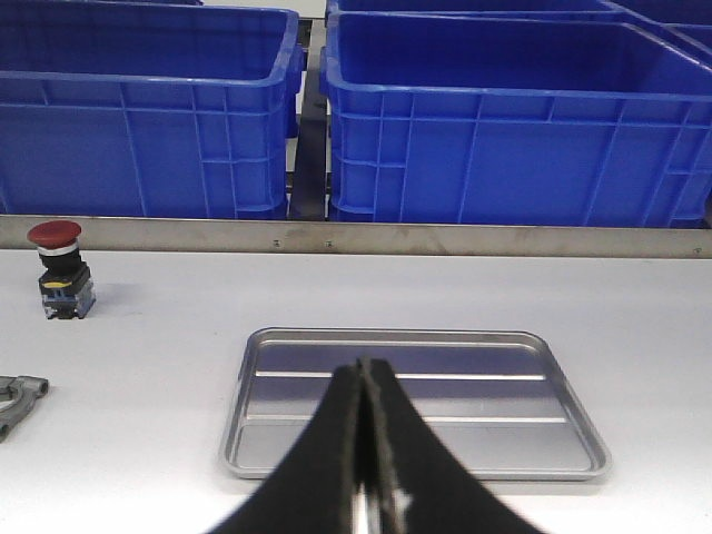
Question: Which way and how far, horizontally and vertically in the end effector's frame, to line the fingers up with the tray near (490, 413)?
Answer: The gripper should go 3.5in right and 6.5in down.

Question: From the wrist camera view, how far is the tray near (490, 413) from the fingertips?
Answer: Looks like 11.4in.

